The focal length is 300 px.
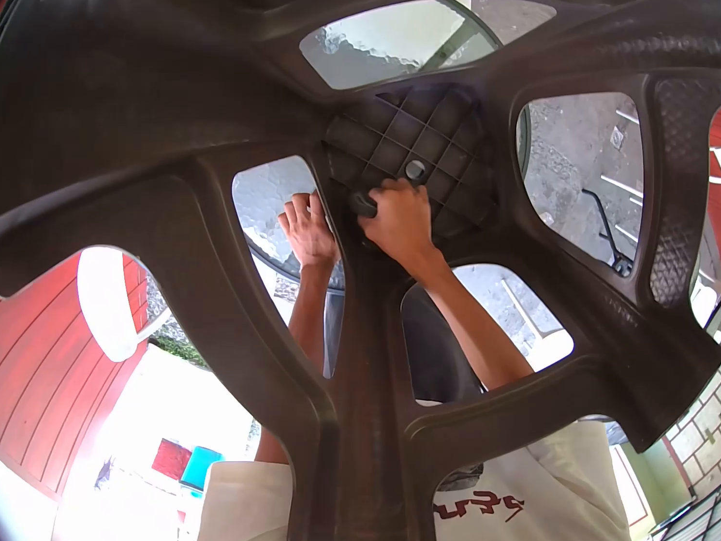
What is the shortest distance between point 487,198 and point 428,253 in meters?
0.196

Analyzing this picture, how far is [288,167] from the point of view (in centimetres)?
45.8

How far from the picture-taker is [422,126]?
42.9cm

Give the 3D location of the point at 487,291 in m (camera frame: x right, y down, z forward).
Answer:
(0.654, 0.110, 1.442)

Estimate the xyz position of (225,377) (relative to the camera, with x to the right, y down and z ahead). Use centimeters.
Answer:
(-8.2, 6.5, 15.9)

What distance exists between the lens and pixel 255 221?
502 millimetres

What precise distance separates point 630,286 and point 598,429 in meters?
0.190

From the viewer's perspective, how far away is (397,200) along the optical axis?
1.247 ft

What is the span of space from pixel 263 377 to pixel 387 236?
0.828 ft

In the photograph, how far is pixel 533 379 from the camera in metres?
0.260

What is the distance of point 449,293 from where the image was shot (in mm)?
367

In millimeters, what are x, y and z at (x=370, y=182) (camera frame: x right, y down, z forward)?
(16, -145, 477)

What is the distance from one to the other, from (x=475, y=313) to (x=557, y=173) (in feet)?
4.081

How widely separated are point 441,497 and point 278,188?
0.490 meters

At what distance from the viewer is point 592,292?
0.895 ft

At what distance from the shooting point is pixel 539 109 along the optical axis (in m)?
1.016

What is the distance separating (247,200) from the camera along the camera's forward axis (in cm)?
48.6
